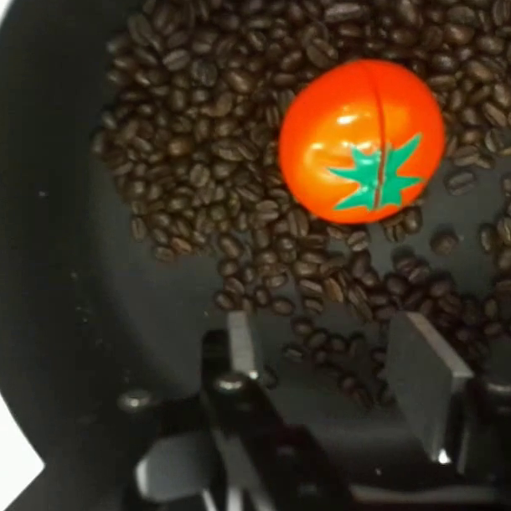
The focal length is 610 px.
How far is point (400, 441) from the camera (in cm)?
26.5
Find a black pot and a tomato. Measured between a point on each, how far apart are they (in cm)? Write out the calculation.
Black pot: pixel (92, 322), depth ≈ 26.7 cm
Tomato: pixel (363, 122), depth ≈ 20.9 cm
Offset across the image ≈ 12.5 cm
Depth offset = 26.7 - 20.9 = 5.8 cm
Straight-line distance = √(offset across the image² + depth offset²) = √(12.5² + 5.8²) = 13.8 cm
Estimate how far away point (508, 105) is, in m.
0.231
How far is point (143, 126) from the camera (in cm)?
25.4
